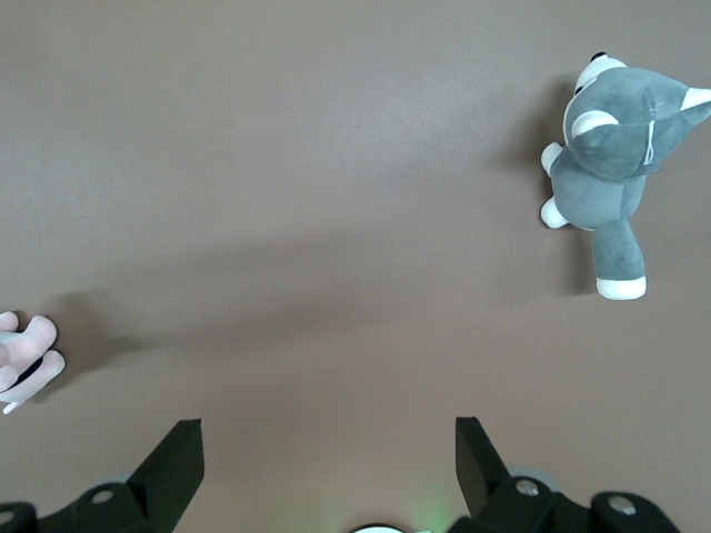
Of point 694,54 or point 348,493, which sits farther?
point 348,493

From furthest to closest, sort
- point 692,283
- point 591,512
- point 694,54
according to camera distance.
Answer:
point 692,283
point 694,54
point 591,512

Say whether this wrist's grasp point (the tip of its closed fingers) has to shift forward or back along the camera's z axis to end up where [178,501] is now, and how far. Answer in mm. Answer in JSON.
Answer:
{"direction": "back", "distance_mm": 34}

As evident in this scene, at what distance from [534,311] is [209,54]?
21.95 inches

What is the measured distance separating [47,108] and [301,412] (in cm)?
54.1

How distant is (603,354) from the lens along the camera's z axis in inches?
24.68

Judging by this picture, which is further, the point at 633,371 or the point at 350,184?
the point at 633,371

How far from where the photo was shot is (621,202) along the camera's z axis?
0.491 m

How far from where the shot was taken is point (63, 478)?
26.41 inches

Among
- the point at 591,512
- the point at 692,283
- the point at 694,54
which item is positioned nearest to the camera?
the point at 591,512

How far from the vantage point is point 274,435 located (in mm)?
655

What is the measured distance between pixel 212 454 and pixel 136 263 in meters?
0.314

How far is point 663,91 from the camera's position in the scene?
1.333ft

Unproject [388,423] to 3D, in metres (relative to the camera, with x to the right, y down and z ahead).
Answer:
(0.045, 0.235, 0.650)

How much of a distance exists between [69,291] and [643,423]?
2.864 feet

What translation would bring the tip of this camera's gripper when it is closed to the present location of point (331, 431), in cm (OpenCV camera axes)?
(-3.0, 18.9, 48.9)

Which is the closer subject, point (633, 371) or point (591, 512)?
point (591, 512)

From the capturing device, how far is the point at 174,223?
58.7 centimetres

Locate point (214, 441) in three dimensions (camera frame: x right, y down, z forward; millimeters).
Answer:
(-220, 266, 657)

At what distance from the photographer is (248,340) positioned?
0.622 metres

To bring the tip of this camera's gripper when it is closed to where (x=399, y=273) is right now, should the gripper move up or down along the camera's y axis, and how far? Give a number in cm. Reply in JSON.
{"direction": "up", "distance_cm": 5.2}

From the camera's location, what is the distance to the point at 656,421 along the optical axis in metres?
0.650

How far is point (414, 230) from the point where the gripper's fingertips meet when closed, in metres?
0.448

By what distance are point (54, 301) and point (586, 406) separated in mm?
796

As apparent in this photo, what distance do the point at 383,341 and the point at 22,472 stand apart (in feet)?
1.980

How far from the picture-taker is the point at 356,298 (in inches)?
23.99

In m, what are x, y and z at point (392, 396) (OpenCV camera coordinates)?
(0.051, 0.192, 0.641)
